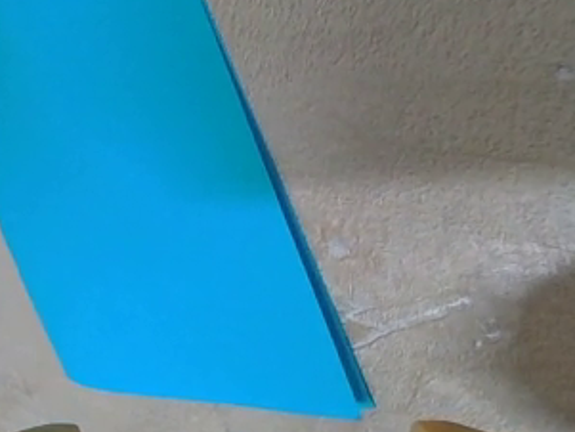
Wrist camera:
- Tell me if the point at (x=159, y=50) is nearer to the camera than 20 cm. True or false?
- true
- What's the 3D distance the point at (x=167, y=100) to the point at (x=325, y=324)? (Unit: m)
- 0.043 m
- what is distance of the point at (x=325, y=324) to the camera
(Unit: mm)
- 118 mm
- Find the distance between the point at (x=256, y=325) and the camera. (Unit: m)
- 0.131 m
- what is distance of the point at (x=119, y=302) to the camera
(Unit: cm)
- 16.1 cm
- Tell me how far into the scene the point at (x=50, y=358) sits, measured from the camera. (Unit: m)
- 0.204 m
